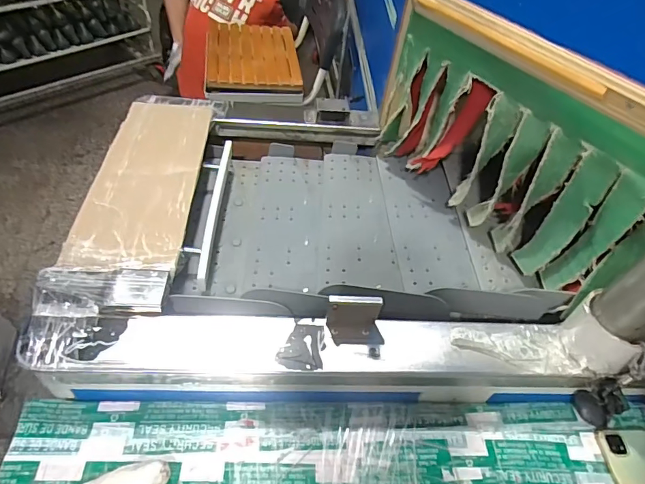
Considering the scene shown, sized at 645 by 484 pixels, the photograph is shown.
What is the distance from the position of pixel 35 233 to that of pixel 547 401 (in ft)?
5.511

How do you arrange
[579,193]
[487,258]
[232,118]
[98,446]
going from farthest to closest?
[232,118], [487,258], [579,193], [98,446]

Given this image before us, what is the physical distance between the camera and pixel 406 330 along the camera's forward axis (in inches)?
22.92

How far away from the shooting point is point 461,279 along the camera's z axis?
2.258 feet

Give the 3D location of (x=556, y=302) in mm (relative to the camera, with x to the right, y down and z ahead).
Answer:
(331, 85, 622)

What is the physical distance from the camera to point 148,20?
206.4 centimetres

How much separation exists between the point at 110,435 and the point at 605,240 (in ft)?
2.222

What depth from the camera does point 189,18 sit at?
5.355 ft

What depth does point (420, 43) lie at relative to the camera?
0.714 meters

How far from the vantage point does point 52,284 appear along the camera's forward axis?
553 millimetres

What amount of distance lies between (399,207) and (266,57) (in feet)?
2.535

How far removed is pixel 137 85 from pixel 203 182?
1.681 metres

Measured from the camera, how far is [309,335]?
559 millimetres

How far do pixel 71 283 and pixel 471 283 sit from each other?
56.5 centimetres

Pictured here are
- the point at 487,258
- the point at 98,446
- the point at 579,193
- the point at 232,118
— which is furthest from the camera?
the point at 232,118

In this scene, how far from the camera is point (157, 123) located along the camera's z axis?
2.712 ft

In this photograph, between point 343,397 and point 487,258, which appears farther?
point 487,258

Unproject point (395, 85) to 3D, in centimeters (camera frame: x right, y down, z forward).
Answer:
(13.4, -28.7, 80.7)

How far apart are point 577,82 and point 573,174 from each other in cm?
11.9

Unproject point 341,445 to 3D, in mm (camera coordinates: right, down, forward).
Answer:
(24, 256, 553)

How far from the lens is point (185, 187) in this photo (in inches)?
28.12

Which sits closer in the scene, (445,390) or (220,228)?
(445,390)

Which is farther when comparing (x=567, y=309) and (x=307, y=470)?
(x=567, y=309)
